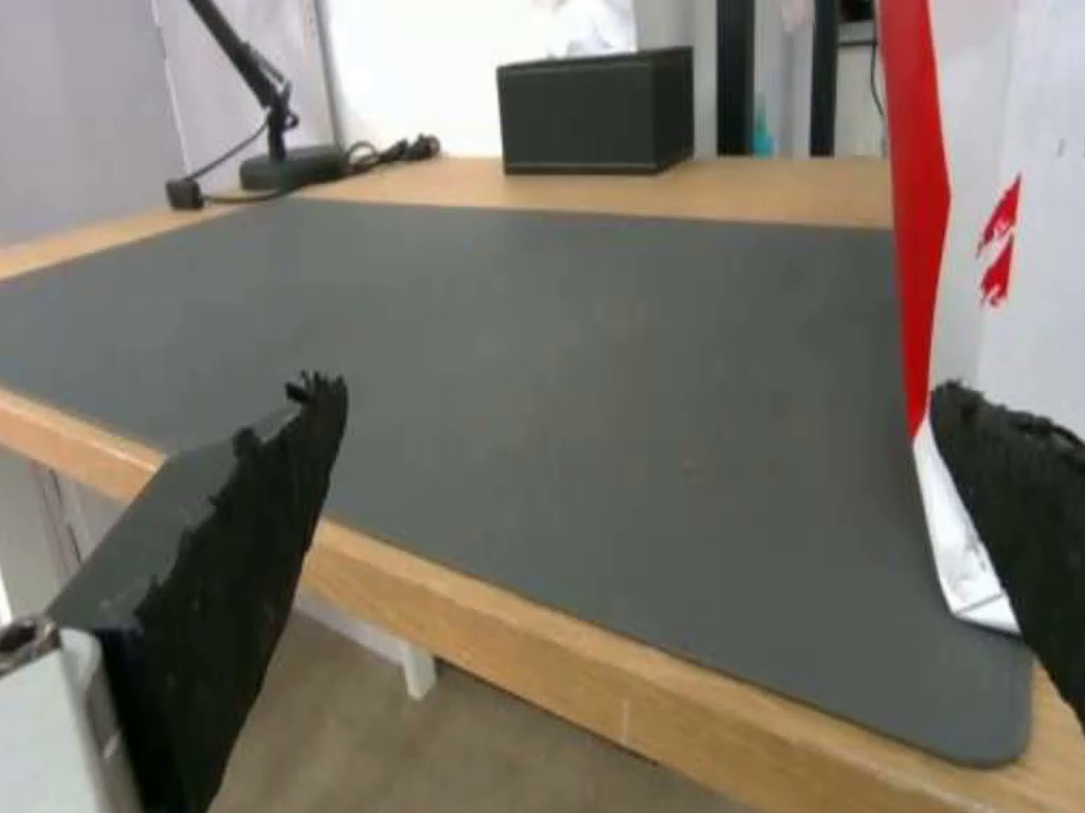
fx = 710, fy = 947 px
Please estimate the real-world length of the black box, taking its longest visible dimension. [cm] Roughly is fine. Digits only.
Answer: 23
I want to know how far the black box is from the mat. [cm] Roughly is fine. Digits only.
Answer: 45
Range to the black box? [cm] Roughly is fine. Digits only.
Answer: 78
